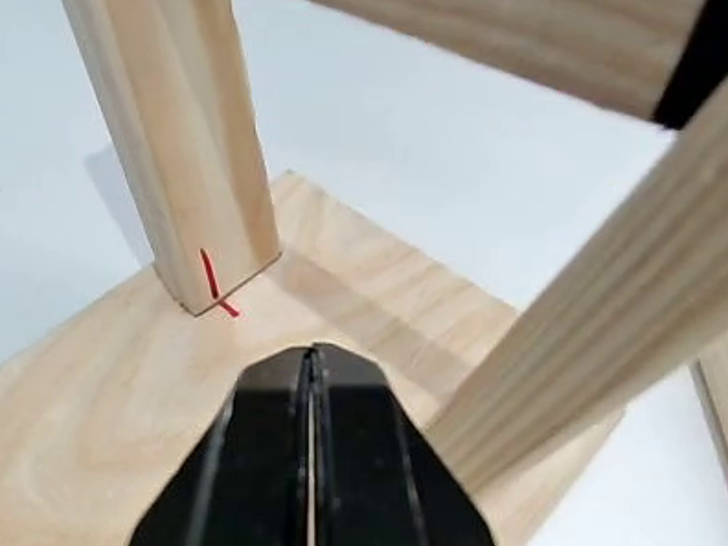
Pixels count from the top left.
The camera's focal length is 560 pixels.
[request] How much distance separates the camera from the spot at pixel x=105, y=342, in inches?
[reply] About 7.4 in
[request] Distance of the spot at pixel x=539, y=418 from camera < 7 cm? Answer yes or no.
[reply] No
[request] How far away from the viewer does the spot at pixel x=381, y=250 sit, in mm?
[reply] About 216 mm
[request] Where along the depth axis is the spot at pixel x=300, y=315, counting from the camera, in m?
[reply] About 0.195 m
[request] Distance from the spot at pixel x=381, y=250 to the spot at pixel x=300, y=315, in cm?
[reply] About 4.3 cm
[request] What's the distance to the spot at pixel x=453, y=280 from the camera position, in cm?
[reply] About 20.6 cm
